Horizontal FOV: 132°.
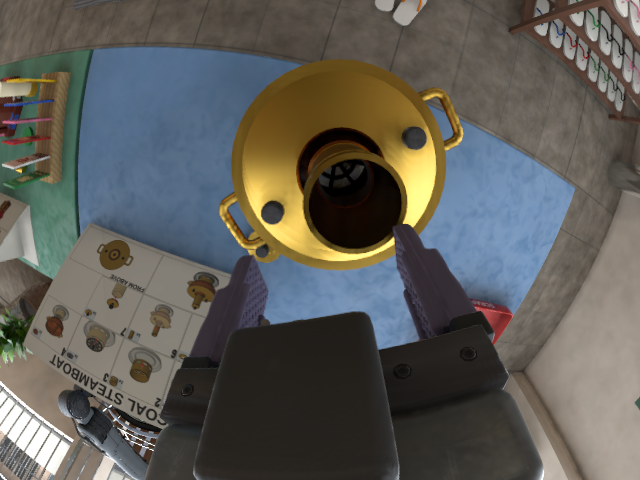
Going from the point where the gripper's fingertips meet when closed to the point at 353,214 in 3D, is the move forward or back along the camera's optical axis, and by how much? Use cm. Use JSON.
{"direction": "forward", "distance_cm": 6.1}

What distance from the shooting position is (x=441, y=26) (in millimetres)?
922

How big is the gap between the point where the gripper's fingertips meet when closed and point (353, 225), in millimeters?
48

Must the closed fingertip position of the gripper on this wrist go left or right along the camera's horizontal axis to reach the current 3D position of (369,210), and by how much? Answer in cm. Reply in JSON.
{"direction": "right", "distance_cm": 3.4}

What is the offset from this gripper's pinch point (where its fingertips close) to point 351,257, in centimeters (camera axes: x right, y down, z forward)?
(3.1, 0.7, 14.7)

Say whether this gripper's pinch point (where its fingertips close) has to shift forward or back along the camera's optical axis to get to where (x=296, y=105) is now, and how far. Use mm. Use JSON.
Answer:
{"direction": "forward", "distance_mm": 82}

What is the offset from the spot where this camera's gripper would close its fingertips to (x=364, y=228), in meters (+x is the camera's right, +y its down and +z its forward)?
(0.026, -0.020, 0.027)

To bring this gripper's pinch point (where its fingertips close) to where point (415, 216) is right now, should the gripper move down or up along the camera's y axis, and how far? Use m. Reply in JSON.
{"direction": "up", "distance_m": 0.037}

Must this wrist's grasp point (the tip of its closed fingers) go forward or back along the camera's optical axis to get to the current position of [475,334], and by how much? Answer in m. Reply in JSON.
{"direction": "back", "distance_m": 0.094}

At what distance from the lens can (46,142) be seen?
1.180 ft

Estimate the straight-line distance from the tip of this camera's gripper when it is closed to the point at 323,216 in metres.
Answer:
0.04

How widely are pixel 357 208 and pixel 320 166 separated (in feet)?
0.31

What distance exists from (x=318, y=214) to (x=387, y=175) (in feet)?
0.17

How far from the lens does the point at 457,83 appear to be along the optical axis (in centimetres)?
102.8

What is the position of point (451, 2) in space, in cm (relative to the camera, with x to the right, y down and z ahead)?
(61.7, -111.5, 86.2)

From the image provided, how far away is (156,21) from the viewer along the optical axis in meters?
0.90

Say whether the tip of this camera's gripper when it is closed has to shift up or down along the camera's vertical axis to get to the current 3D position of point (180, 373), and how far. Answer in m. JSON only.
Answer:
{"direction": "down", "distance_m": 0.030}

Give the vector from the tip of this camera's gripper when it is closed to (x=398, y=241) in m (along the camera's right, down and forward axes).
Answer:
(0.036, -0.011, -0.020)

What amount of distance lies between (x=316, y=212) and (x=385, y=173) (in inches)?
2.03

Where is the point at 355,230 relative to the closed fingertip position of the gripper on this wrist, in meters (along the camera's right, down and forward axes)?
(0.020, -0.018, 0.028)
